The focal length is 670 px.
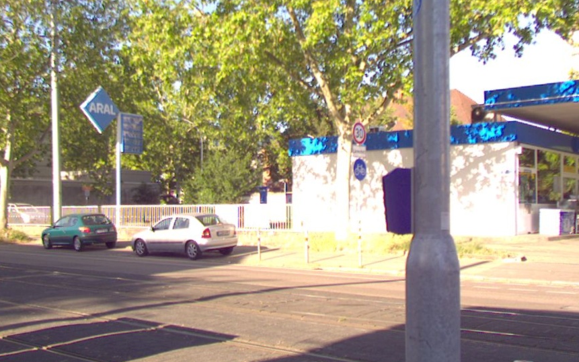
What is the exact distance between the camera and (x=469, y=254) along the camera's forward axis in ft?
61.2

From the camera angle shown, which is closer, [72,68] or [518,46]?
[518,46]

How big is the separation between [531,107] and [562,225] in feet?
13.9

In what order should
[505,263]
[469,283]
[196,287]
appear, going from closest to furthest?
[196,287] < [469,283] < [505,263]

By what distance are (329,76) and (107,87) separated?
16.8m

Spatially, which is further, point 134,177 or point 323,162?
point 134,177

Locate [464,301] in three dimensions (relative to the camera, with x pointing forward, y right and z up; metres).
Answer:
(10.13, 2.60, -1.75)

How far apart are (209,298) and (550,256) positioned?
11.9m

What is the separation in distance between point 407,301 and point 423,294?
154 centimetres

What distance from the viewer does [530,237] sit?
22848mm

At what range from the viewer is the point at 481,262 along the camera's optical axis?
1786 centimetres

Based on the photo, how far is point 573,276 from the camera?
49.1ft

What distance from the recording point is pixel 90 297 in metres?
10.3

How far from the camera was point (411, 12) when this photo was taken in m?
1.93

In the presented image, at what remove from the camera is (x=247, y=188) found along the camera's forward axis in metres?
33.0

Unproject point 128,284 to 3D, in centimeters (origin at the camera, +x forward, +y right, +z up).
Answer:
(1216, -298, -186)

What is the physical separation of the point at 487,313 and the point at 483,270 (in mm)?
7933

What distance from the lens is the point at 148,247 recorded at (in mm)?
22436

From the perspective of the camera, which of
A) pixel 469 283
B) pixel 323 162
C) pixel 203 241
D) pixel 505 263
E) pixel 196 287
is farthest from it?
pixel 323 162

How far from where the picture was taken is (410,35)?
1.92 meters

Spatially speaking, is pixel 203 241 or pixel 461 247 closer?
pixel 461 247

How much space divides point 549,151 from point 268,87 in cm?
1098

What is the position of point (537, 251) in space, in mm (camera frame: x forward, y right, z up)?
(19505, 7054, -1977)
